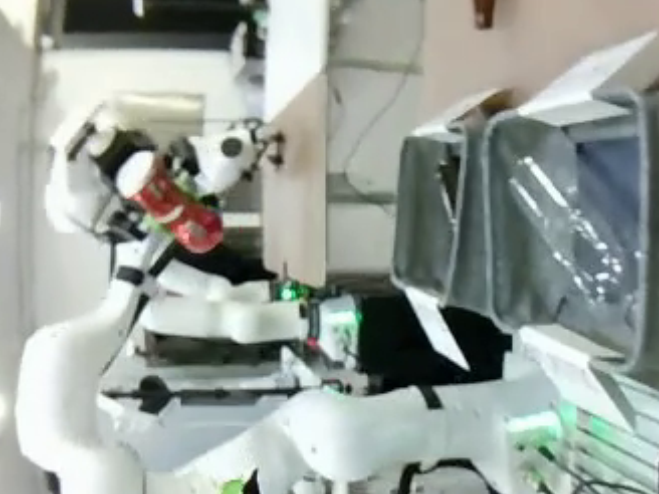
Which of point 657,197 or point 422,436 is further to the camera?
point 422,436

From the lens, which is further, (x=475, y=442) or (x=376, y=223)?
(x=376, y=223)

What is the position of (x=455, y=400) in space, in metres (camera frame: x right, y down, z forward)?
(0.179, 0.221, 1.028)

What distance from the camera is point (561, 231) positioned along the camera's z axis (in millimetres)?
752

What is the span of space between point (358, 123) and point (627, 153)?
7.822ft

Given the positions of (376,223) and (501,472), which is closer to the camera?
(501,472)

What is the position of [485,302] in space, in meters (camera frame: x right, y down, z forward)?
(0.180, 0.063, 0.834)

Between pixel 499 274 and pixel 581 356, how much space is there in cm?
19.9

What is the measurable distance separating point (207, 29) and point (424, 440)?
488.0 cm

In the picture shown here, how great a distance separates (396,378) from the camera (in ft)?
7.230

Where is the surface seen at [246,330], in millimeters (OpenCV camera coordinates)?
(-256, 249, 2209)

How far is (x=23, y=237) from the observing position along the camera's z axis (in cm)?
524.3

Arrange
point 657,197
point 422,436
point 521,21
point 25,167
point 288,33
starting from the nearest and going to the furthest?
point 657,197 < point 521,21 < point 422,436 < point 288,33 < point 25,167

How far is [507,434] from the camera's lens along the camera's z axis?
100.9cm

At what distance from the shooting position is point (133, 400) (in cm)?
214.4

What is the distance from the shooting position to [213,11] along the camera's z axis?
5.310m

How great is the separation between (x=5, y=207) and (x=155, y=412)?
3.201 m

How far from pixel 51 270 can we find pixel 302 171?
3648 millimetres

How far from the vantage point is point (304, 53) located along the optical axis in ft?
7.425

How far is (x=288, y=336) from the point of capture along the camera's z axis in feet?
7.323

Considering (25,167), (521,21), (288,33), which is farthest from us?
(25,167)

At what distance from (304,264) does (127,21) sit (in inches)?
146.51

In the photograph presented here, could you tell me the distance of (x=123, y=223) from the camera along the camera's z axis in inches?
34.16
